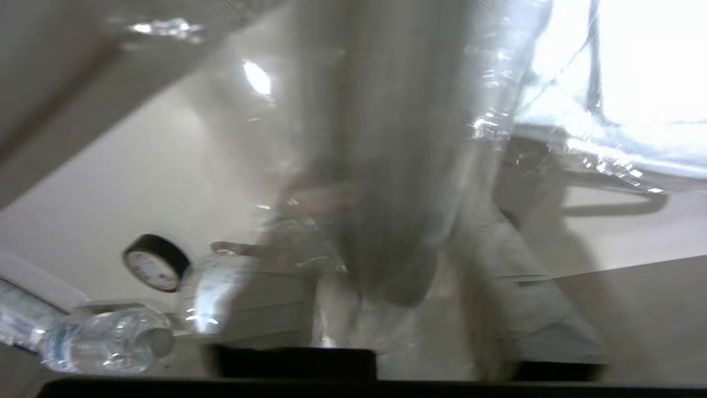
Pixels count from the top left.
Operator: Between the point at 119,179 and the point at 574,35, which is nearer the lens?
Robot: the point at 574,35
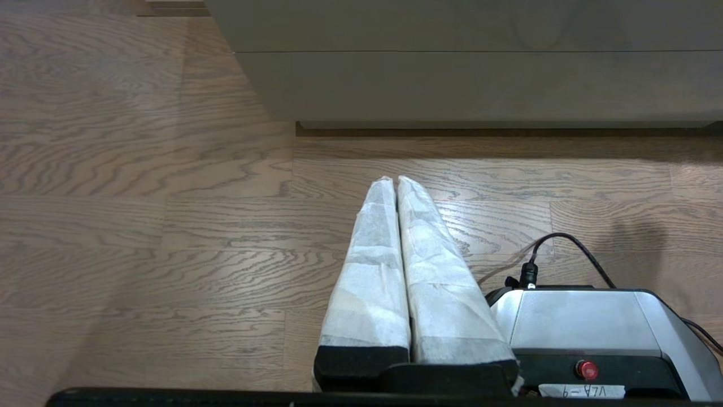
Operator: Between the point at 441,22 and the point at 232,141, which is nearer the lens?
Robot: the point at 441,22
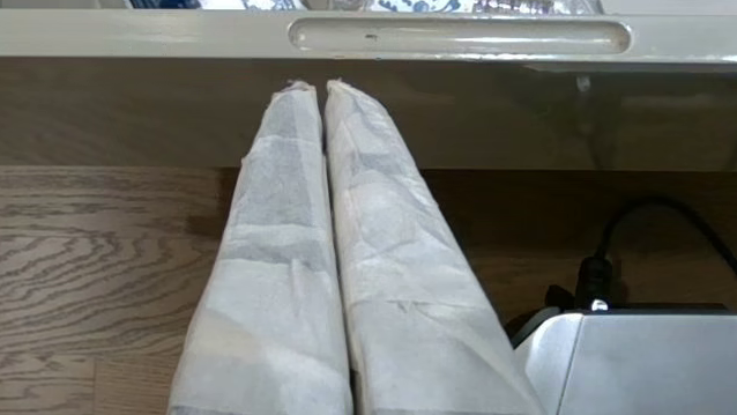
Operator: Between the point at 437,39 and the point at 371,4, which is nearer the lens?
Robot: the point at 437,39
